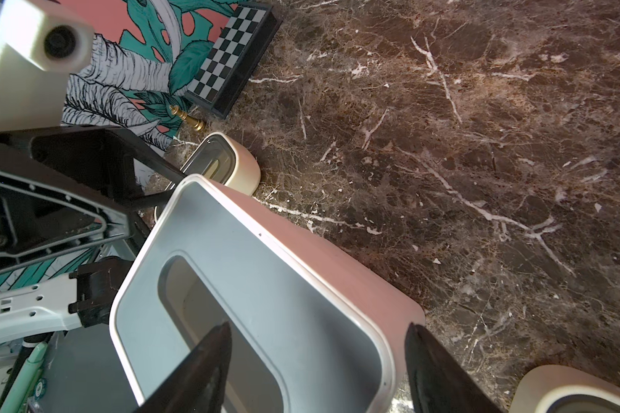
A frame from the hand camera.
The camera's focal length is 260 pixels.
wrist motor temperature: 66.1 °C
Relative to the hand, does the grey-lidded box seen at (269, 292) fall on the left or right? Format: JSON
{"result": "left"}
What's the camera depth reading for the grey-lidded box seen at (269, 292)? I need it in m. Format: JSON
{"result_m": 0.133}
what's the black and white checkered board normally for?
playing chess or checkers
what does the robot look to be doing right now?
It seems to be gripping or handling a pale box with a grey top.
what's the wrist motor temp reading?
66.1 °C
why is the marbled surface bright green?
It isn't green, the marbled surface is dark brown with pale veins.
